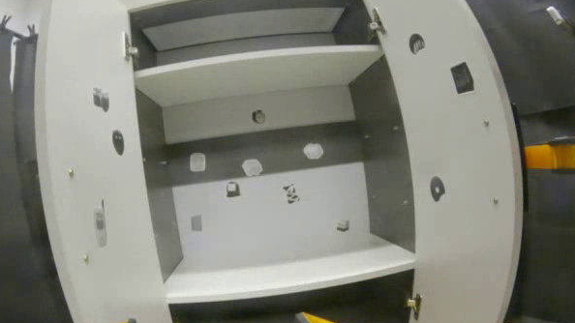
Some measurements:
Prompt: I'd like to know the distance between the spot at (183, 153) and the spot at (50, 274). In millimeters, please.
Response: about 758 millimeters

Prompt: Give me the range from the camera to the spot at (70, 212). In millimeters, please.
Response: about 225 millimeters

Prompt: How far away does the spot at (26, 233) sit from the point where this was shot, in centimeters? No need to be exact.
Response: about 74 centimeters

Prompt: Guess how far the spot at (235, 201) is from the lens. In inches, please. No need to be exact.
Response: about 29 inches

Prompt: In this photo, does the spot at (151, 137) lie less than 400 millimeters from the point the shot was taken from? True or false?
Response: false

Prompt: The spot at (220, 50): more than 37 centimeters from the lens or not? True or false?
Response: true

